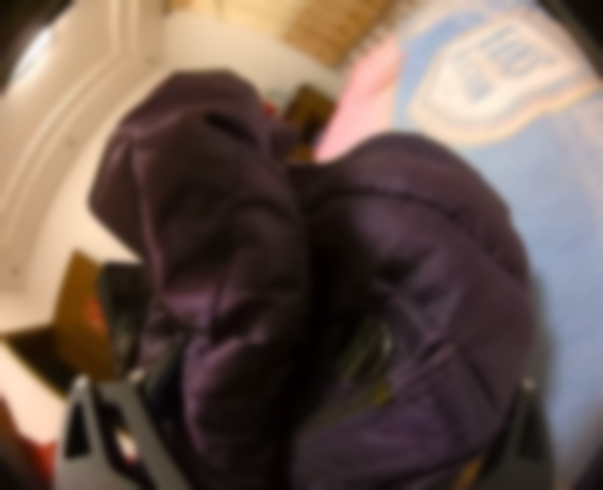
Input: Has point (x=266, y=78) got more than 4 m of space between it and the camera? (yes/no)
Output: no
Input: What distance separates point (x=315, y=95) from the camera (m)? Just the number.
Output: 1.78
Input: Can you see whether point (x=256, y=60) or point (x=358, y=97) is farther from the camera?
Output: point (x=256, y=60)
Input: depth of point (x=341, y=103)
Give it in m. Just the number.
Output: 0.76
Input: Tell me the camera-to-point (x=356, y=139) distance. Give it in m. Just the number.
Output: 0.44
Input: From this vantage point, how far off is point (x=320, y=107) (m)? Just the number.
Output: 1.79
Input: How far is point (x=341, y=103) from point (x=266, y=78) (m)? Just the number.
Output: 1.69
